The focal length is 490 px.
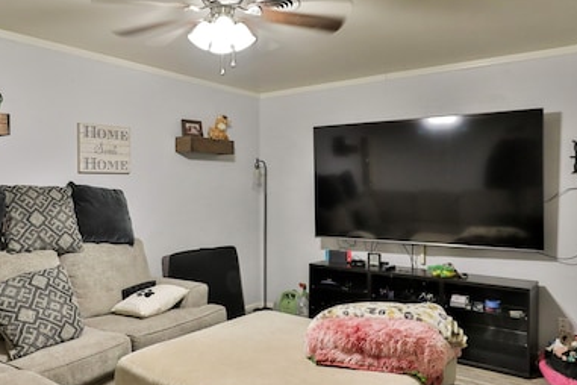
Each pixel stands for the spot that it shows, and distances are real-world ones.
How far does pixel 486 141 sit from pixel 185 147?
2.38 meters

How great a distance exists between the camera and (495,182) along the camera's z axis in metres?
3.90

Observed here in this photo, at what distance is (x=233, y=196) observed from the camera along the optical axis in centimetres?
491

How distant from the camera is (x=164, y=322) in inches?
117

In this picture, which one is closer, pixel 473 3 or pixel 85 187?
pixel 473 3

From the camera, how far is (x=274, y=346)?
2497mm

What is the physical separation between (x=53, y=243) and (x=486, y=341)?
10.4 feet

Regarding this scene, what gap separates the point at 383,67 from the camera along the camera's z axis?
14.0ft

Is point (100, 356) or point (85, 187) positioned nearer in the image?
point (100, 356)

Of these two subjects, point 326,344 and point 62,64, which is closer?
point 326,344

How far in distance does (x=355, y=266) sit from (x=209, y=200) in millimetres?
1445

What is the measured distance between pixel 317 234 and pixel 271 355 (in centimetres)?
244

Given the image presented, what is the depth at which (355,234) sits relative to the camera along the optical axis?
14.9ft

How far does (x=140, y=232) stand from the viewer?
3.88 metres

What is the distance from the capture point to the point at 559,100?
3.85m

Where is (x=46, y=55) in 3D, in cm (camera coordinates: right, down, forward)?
(-167, -95, 320)

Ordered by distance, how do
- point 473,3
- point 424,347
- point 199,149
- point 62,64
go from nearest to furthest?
point 424,347
point 473,3
point 62,64
point 199,149

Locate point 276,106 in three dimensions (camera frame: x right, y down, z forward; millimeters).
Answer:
(-145, -892, 5162)

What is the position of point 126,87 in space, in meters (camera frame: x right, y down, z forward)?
(-1.30, -0.84, 3.79)

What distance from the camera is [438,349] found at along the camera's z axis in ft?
7.30

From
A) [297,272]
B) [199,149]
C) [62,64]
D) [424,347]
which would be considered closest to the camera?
[424,347]

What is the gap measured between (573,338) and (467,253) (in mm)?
889

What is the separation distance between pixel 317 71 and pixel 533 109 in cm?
165
